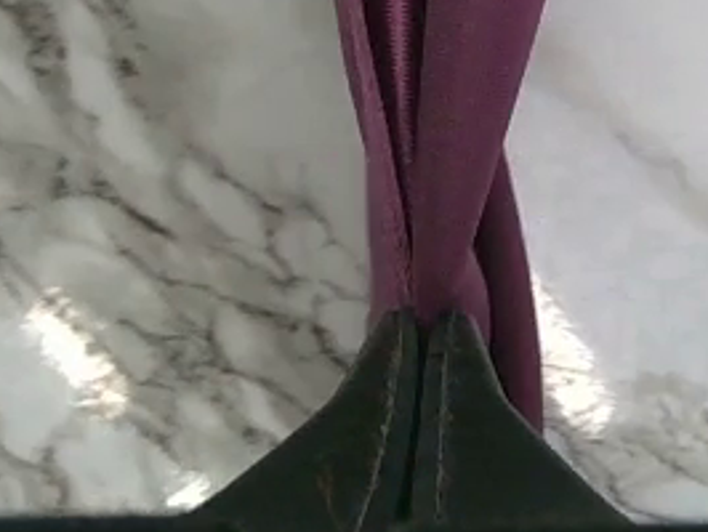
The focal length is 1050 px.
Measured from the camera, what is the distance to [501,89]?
0.621 ft

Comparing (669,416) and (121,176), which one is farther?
(669,416)

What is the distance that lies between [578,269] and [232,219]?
0.260 feet

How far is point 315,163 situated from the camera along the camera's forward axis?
0.749 feet

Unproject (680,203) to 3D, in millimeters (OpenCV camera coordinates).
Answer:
(76, -15, 237)

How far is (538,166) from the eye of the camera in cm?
23.2

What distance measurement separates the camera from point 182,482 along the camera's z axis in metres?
0.247

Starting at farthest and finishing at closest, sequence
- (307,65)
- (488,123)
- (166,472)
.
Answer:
(166,472) > (307,65) > (488,123)

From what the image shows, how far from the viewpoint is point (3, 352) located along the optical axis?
9.25 inches

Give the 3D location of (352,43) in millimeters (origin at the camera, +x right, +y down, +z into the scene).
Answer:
(0, -45, 208)

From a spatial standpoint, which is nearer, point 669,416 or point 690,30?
point 690,30

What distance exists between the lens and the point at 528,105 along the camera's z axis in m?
0.228

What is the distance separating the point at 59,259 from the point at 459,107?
0.096 m

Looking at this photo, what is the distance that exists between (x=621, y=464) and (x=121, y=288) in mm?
125

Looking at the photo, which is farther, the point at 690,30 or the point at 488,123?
the point at 690,30

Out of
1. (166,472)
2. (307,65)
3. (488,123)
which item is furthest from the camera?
(166,472)

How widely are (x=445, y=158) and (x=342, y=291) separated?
0.062 m

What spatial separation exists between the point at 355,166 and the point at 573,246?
54mm

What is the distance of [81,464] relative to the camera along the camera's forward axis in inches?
9.58

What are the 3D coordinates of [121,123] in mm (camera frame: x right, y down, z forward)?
(-48, -30, 223)

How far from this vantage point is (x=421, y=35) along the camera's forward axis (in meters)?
0.197

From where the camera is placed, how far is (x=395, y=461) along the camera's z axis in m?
0.094
